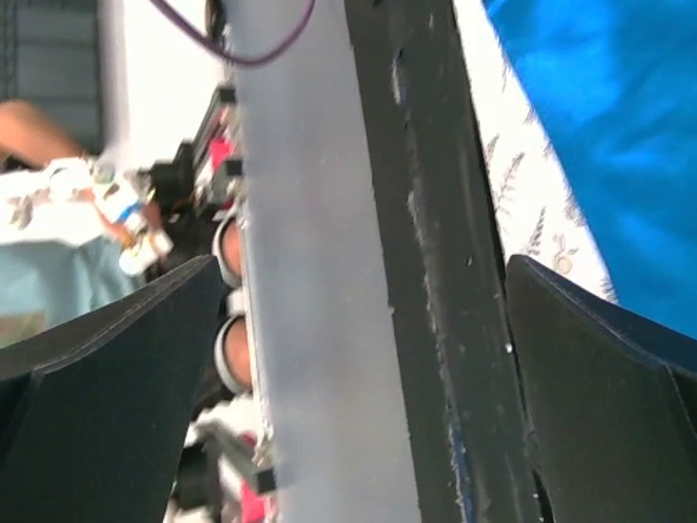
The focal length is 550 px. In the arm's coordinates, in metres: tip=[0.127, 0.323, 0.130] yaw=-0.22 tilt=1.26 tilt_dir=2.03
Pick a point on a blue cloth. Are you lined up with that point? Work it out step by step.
Blue cloth: pixel (650, 14)
Going straight down, the gripper lands at: (638, 243)
Offset right in the image ≈ 0.005 m
Offset up in the image ≈ 0.082 m
Image right, in the arm's axes = (cos(yaw), sin(yaw)) = (cos(-0.22), sin(-0.22)) = (0.976, -0.218)
Image up, in the arm's axes = (-sin(yaw), cos(yaw)) = (0.218, 0.976)
Move = offset right * image right + offset up * image up = 0.005 * (0.976, -0.218) + 0.082 * (0.218, 0.976) = (0.023, 0.079) m
Goal = tip + move = (0.127, 0.323) + (0.023, 0.079) = (0.150, 0.402) m
Length of the move = sqrt(0.023^2 + 0.079^2) = 0.082 m
Lined up (within 0.02 m)? 0.082 >= 0.02, so no
